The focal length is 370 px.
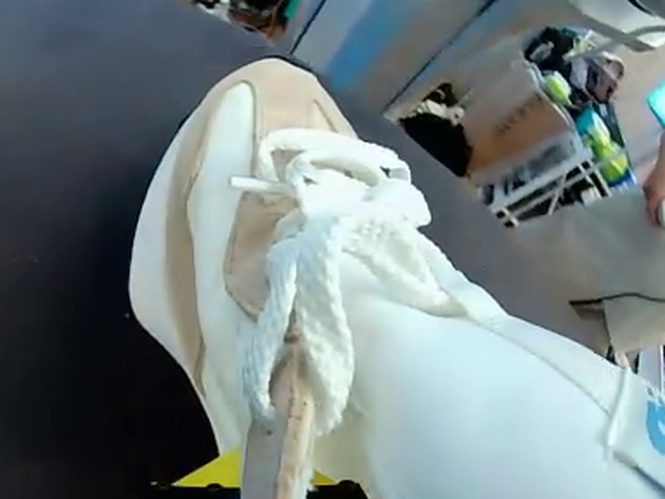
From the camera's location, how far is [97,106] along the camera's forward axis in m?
0.232

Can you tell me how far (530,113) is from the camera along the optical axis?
1.599m

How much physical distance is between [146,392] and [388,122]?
367 mm

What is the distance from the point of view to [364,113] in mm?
388

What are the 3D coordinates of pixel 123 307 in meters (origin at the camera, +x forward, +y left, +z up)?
(0.187, 0.121, -0.032)

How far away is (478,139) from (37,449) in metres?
2.102

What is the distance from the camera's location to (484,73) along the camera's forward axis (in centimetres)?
197.1

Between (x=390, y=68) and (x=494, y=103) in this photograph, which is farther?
(x=494, y=103)

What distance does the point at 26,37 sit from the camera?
0.727 feet

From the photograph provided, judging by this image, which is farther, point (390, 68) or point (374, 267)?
point (390, 68)

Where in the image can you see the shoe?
(400,335)

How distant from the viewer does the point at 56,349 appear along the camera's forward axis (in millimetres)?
156

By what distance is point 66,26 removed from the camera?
24.9cm

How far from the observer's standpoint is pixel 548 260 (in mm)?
723

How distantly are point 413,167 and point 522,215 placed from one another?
174.5 cm

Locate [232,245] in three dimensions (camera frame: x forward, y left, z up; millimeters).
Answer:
(105, 29, 2)

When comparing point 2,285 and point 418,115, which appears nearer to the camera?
point 2,285

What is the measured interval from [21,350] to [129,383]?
6.9cm
